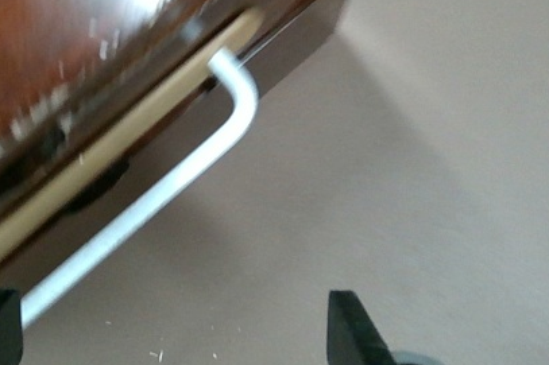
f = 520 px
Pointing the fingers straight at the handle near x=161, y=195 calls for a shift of 0.3 in left and 1.1 in up.
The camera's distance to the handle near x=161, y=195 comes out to 8.1 in.
